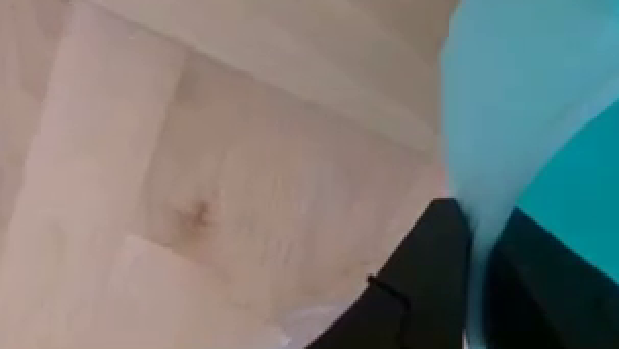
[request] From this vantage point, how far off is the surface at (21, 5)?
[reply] approx. 10.1 in
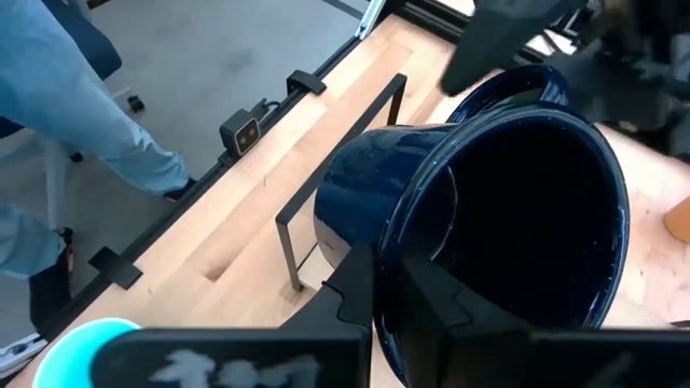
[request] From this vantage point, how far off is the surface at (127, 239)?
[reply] approx. 48.2 in
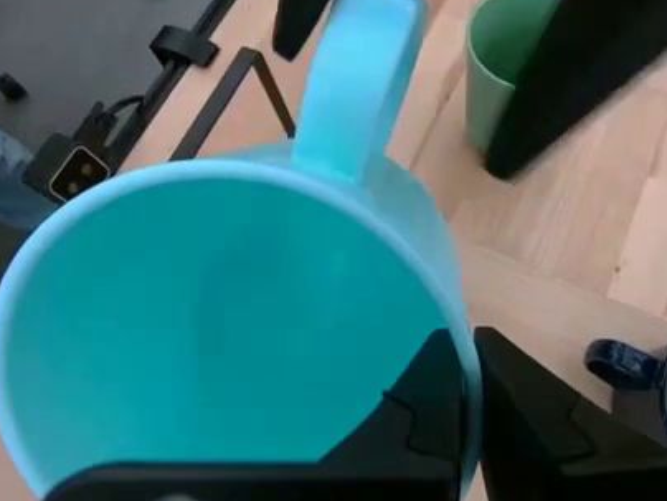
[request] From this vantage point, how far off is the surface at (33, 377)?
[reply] approx. 4.1 in
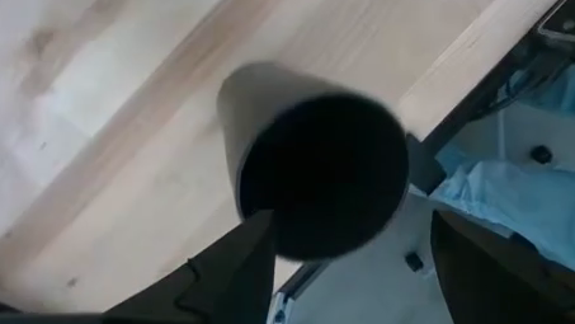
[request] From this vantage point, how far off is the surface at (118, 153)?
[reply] approx. 10.6 in
